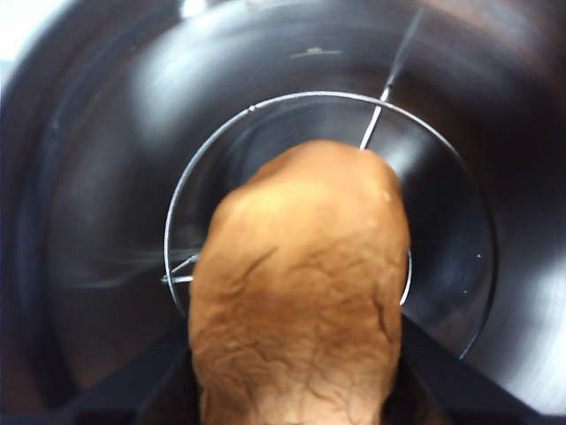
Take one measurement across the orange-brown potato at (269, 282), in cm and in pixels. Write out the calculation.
Physical span ≈ 4.5 cm
Endpoints: (191, 282), (403, 282)
Span in pixels = 403 - 191 = 212 px
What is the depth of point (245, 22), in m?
0.118
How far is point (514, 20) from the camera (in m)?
0.102
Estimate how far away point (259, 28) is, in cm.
11.8
